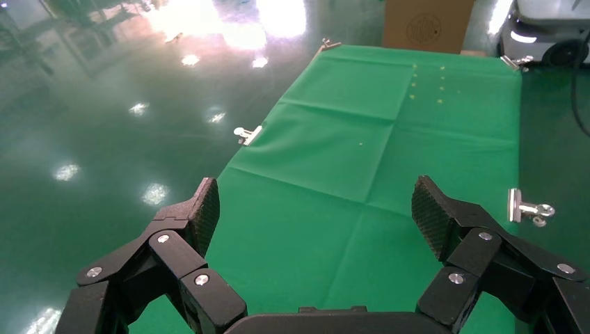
Depth to the surface at (480, 156), please. Use meters.
=> 0.618
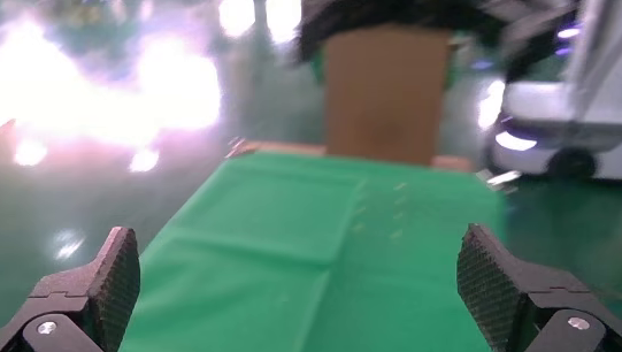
Depth to the surface at (312, 266), please. Use meters.
=> 0.794
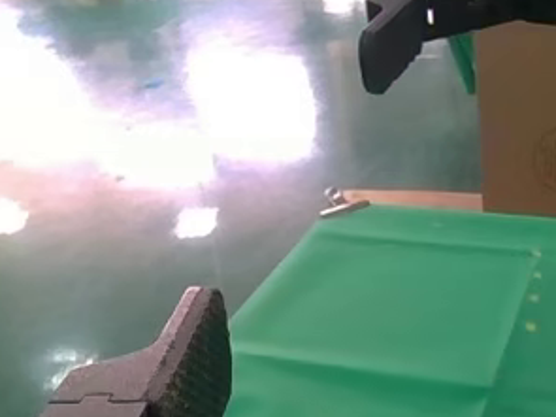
Depth to the surface at (276, 319), please. Use meters.
=> 0.919
